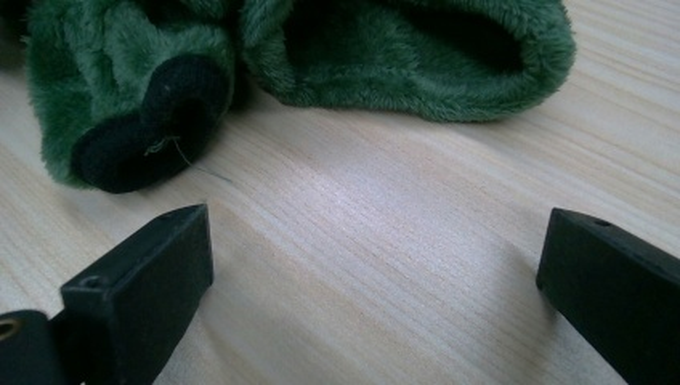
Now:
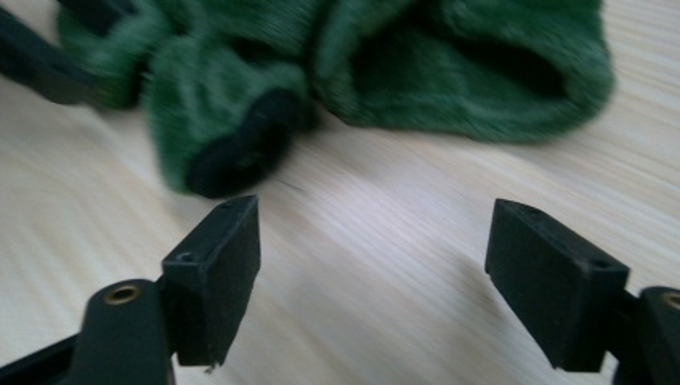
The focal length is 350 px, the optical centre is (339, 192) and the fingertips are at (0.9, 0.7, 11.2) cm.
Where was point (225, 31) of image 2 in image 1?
out of view
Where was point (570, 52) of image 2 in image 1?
[527, 14]
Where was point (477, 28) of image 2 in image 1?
out of view
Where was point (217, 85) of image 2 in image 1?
[116, 52]
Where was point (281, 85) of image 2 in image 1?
[194, 51]
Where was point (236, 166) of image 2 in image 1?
[145, 152]
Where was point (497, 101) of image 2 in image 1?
[451, 77]
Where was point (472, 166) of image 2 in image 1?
[422, 148]
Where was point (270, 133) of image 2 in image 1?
[183, 111]
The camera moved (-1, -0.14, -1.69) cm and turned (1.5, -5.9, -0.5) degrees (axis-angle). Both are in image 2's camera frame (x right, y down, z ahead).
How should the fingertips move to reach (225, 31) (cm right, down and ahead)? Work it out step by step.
In image 1: out of view, so can't triangulate
Depth ~ 13.0 cm
Right of the camera = (x - centre x) * depth / focal length = (225 - 339) * 13.0 / 350 = -4.2 cm
Down from the camera = (y - centre y) * depth / focal length = (31 - 192) * 13.0 / 350 = -6.0 cm
From the fingertips = (right, down, depth) - fingertips = (-4.2, -6.0, 13.0) - (0.9, 0.7, 11.2) = (-5.1, -6.7, 1.8) cm
Would the fingertips close on that exact spot? no
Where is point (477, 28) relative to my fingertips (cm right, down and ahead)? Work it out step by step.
In image 1: out of view, so can't triangulate
Depth ~ 12.3 cm
Right of the camera = (x - centre x) * depth / focal length = (477 - 339) * 12.3 / 350 = 4.8 cm
Down from the camera = (y - centre y) * depth / focal length = (28 - 192) * 12.3 / 350 = -5.8 cm
From the fingertips = (right, down, depth) - fingertips = (4.8, -5.8, 12.3) - (0.9, 0.7, 11.2) = (3.9, -6.5, 1.1) cm
Would the fingertips close on that exact spot? no
